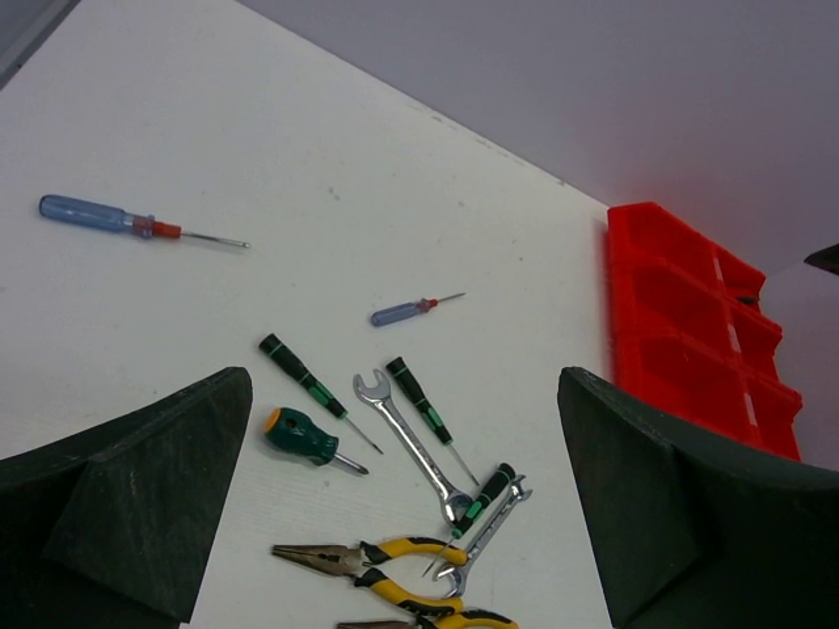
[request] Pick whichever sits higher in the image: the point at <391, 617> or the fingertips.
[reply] The fingertips
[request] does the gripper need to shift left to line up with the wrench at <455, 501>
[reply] No
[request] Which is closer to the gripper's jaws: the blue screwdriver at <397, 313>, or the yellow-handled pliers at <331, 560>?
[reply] The yellow-handled pliers
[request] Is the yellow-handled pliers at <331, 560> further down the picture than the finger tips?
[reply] Yes
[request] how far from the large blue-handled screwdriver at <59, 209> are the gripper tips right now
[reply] ~39.7cm
